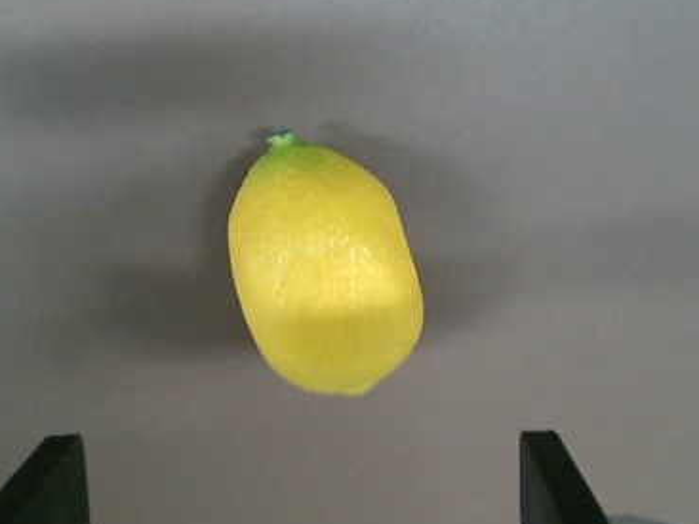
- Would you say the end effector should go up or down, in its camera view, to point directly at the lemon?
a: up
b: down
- a
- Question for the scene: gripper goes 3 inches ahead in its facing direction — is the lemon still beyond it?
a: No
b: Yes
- a
